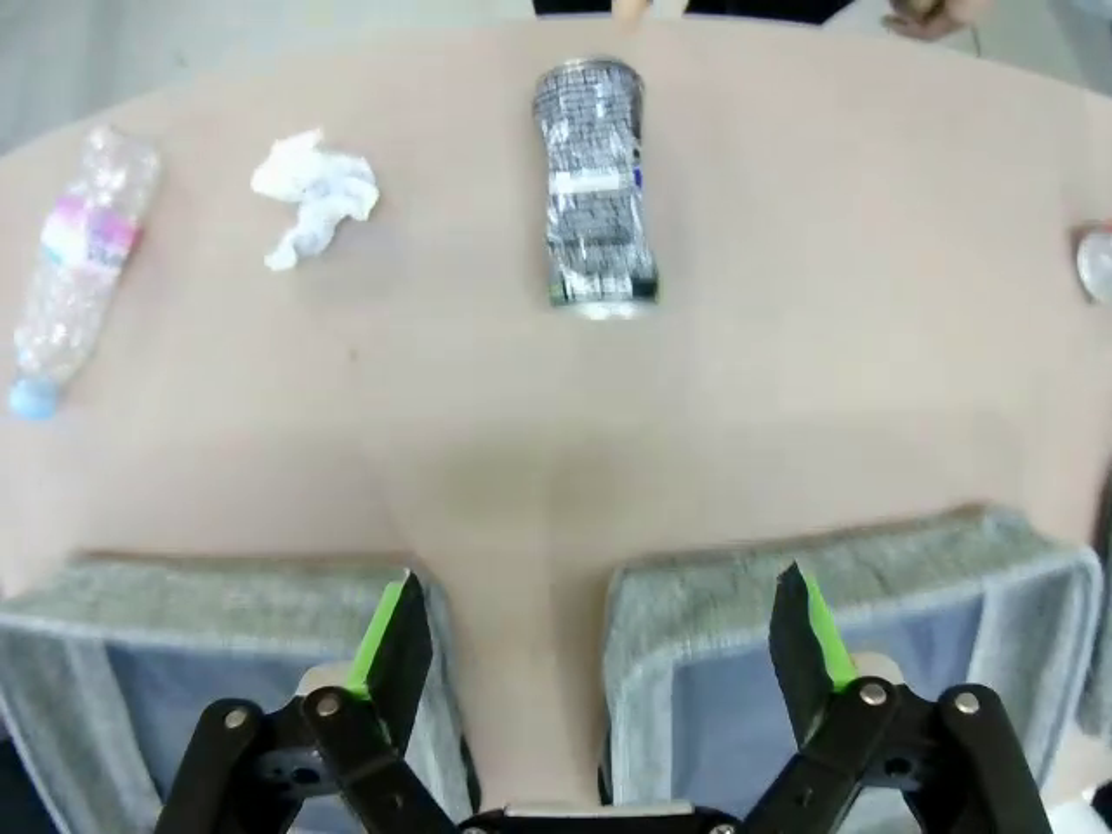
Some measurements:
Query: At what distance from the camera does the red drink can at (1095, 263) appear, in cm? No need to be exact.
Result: The depth is 30 cm.
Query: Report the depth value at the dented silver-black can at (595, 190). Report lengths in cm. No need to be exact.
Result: Its depth is about 25 cm.
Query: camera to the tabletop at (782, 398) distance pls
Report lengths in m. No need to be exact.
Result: It's 0.31 m away.
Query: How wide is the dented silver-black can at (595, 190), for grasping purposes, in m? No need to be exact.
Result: Maybe 0.04 m.
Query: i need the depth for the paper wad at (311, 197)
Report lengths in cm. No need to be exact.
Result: It's roughly 26 cm from the lens.
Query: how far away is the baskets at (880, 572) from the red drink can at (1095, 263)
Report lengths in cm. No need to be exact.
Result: About 27 cm apart.
